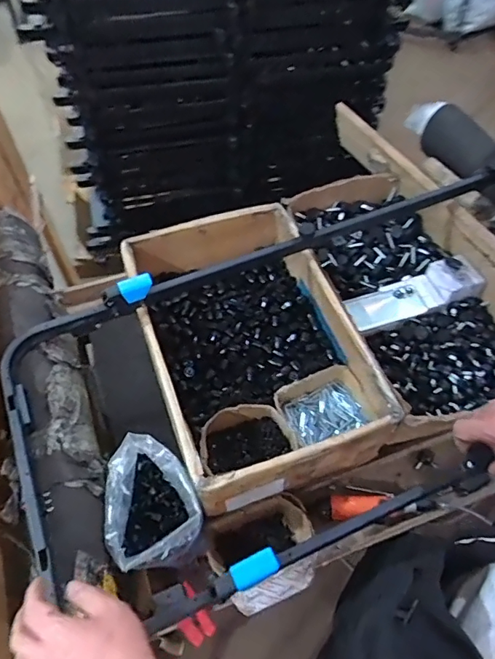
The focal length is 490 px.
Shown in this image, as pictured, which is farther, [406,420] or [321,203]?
[321,203]

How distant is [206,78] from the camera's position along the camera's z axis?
1.538 metres

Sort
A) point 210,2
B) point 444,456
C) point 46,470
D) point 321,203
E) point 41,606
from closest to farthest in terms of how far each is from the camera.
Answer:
point 41,606 < point 46,470 < point 444,456 < point 321,203 < point 210,2

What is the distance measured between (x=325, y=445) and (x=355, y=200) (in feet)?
2.135

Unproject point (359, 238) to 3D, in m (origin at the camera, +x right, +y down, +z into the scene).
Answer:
(0.250, -0.203, 1.104)

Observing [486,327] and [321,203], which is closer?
[486,327]

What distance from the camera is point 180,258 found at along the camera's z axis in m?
1.033

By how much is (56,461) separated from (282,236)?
2.019ft

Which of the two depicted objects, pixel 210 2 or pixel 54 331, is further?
pixel 210 2

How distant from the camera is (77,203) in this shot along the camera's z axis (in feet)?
6.871

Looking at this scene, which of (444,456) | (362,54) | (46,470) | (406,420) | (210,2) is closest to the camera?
(46,470)

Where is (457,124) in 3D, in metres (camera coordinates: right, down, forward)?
(0.493, -0.483, 1.159)

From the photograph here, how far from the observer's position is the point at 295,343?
3.251 ft

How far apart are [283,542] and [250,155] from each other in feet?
4.469

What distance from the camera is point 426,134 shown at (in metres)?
1.207

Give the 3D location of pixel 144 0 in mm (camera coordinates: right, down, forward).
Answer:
(-291, -931, 1395)

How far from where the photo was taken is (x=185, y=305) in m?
1.049

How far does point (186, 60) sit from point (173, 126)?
235 mm

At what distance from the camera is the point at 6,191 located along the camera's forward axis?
1.085 metres

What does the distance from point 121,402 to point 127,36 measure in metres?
1.104

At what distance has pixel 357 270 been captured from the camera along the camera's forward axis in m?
1.085

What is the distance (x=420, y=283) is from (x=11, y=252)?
820 mm

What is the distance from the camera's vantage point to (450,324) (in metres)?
0.990
